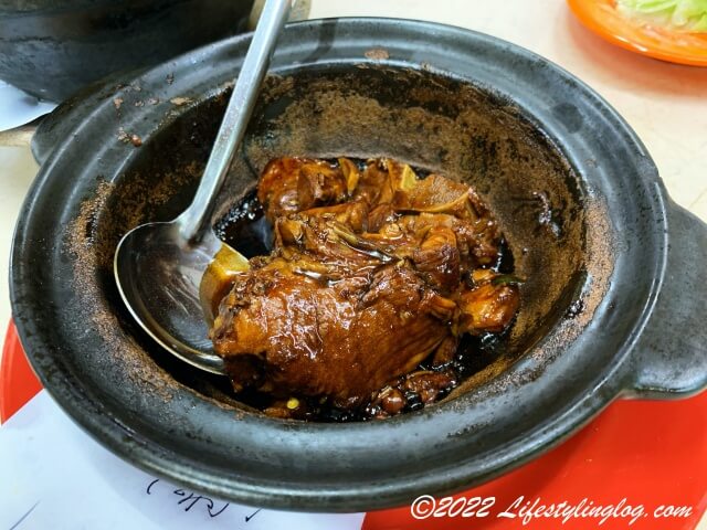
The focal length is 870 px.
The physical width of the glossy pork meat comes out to 3.7 inches.
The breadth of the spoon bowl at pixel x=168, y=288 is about 2.2 inches.
